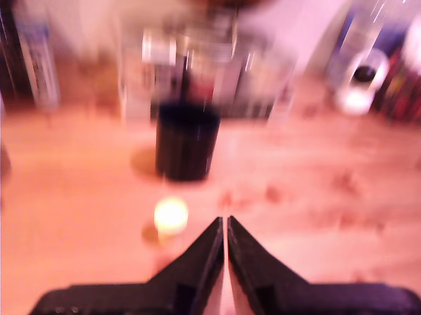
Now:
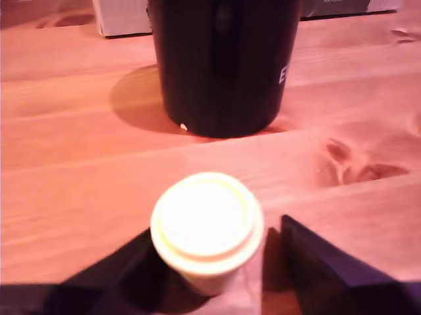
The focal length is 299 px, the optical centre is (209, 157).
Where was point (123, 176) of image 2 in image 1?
[137, 194]
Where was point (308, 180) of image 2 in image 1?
[213, 203]
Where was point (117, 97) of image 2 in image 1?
[133, 155]
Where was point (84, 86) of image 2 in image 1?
[116, 146]
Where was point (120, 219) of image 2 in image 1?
[137, 211]
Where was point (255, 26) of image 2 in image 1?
[196, 145]
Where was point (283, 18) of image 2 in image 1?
[207, 142]
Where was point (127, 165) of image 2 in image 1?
[139, 189]
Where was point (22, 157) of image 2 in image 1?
[92, 181]
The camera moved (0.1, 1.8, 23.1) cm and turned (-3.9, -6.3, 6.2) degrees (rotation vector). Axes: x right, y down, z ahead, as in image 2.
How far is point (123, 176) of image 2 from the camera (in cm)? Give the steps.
Match in image 1: (137, 194)
Lens distortion: small
Corrected for the turn = (137, 194) rotated by (3.9, 6.3, -6.2) degrees = (175, 179)
Disparity in x = 175 − 123 = 52 px
Pixels from centre = 175 − 209 = -34 px
Depth = (focal length × move right − pixels from centre × move ahead) ÷ disparity = (299 × 0.1 − (-34) × 23.1) ÷ 52 = (29.9 − (-785.4)) ÷ 52 = 815.3 ÷ 52 = 15.7 cm
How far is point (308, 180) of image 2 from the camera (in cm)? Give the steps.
Match in image 1: (213, 203)
Lens distortion: small
Corrected for the turn = (213, 203) rotated by (3.9, 6.3, -6.2) degrees = (250, 180)
Disparity in x = 250 − 308 = -58 px
Pixels from centre = 250 − 209 = 41 px
Depth = (focal length × move right − pixels from centre × move ahead) ÷ disparity = (299 × 0.1 − 41 × 23.1) ÷ (-58) = (29.9 − 947.1) ÷ (-58) = -917.2 ÷ (-58) = 15.8 cm
